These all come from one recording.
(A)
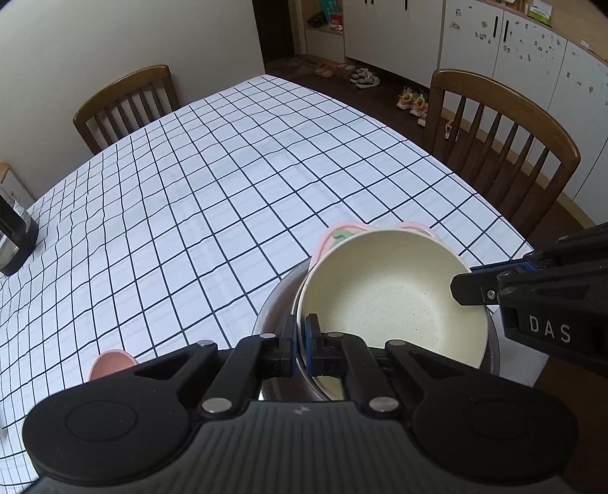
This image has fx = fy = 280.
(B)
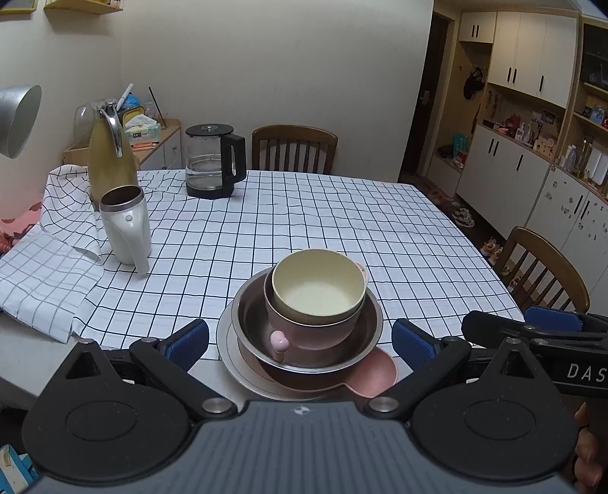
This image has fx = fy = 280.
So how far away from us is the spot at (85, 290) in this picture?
384 millimeters.
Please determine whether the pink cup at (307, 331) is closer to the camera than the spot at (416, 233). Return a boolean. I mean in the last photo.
True
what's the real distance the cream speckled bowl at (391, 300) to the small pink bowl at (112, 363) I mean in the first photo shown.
235 millimeters.
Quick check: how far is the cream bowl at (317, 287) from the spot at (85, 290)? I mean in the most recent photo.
393 millimeters.
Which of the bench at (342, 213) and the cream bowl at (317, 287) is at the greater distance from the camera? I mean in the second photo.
The bench.
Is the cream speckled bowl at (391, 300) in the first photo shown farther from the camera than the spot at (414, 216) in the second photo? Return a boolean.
False
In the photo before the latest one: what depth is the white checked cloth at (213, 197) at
363 millimeters.
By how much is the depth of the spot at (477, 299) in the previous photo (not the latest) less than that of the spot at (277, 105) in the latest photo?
1165 millimeters.
